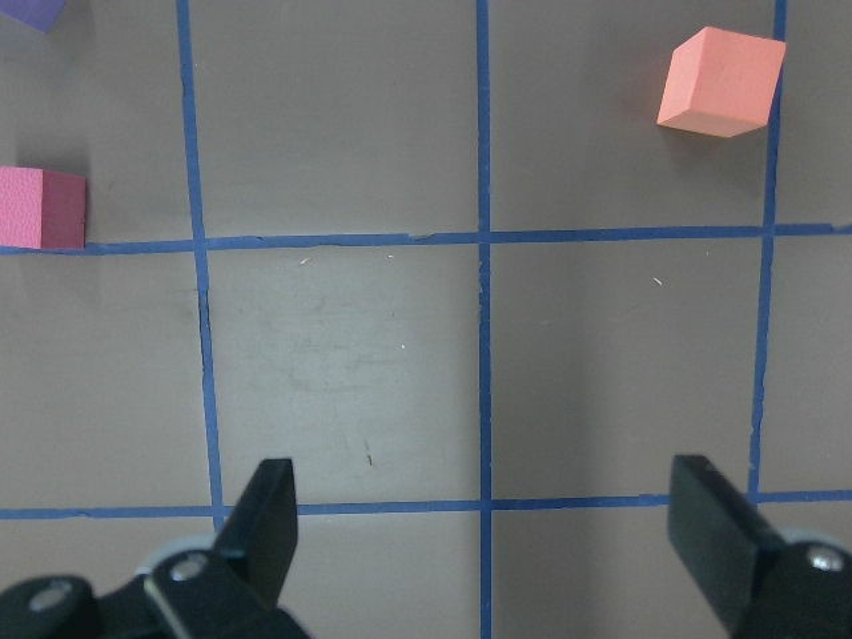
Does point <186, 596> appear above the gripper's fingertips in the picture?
No
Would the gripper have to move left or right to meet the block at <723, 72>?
Right
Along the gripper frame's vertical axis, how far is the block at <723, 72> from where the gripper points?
15.2 cm up
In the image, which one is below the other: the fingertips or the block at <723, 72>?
The fingertips
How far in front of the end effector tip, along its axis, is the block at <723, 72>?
Roughly 33.3 cm
